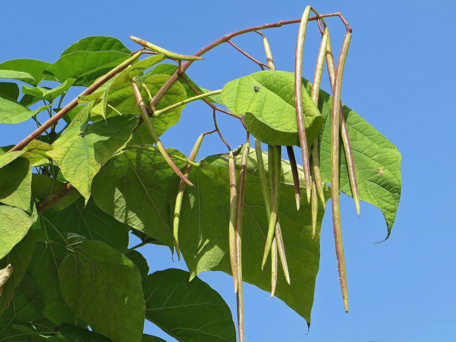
hey which is further back, the heart-shaped green leaf @ x=272, y=107 or the dark green leaf @ x=137, y=191 Of the heart-shaped green leaf @ x=272, y=107 and the dark green leaf @ x=137, y=191, the one sitting further away is the dark green leaf.
Compute the depth difference, the reddish brown branch @ x=225, y=40 minus the long seed pod @ x=335, y=167. Relative to the long seed pod @ x=335, y=167, the reddish brown branch @ x=225, y=40 is further back by 15.3 cm.
distance camera point x=152, y=216 In this image, the depth of point x=152, y=216 is roughly 89.9 cm.
From this vantage point, how far off is point x=89, y=247? The distance between the lens and point x=89, y=247 is 87.8 cm.
